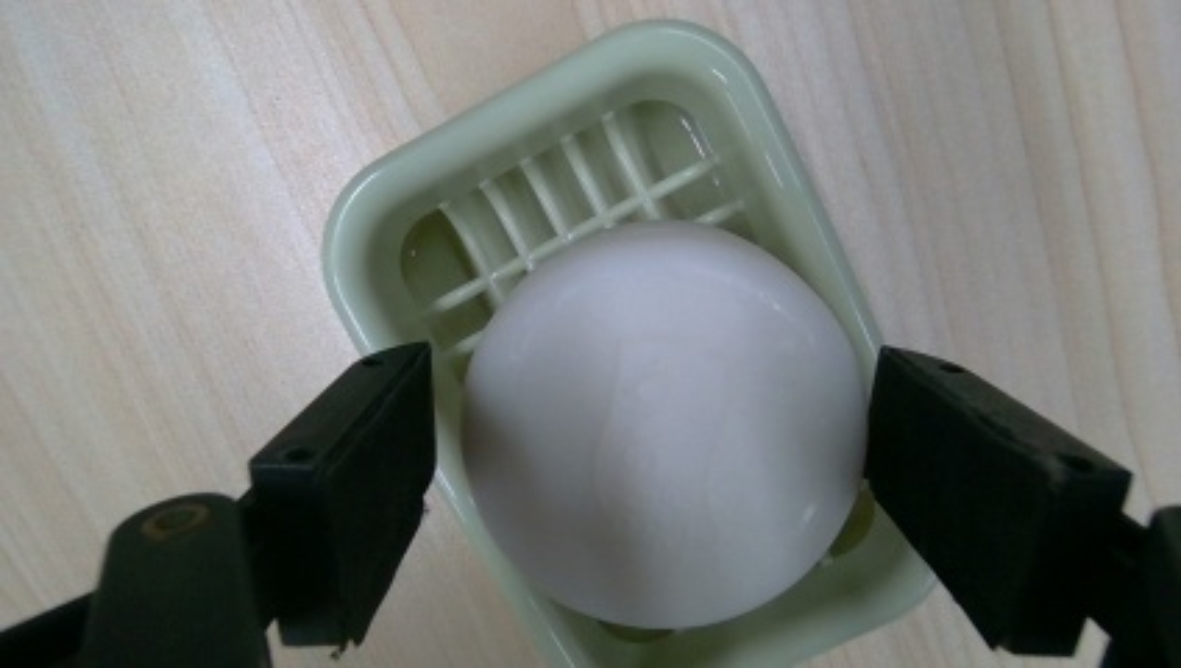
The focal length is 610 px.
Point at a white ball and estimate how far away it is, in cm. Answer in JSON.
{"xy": [667, 393], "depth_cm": 7.3}
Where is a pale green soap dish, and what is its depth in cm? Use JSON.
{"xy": [636, 134], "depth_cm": 11.7}
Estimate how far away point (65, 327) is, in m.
0.141
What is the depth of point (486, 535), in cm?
9.6
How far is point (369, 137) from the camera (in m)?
0.133
